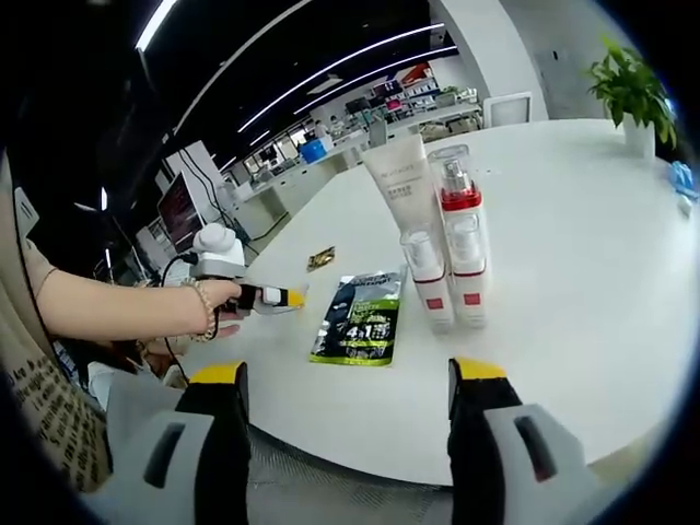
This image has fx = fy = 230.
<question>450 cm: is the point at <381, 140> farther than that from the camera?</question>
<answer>No</answer>
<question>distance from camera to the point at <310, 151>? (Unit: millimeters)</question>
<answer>2627</answer>
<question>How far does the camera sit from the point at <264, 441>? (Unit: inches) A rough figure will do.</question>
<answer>8</answer>
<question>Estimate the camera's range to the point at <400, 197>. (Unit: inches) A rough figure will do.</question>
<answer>8</answer>
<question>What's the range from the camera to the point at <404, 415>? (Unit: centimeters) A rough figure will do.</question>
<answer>17</answer>
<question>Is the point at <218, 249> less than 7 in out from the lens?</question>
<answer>No</answer>
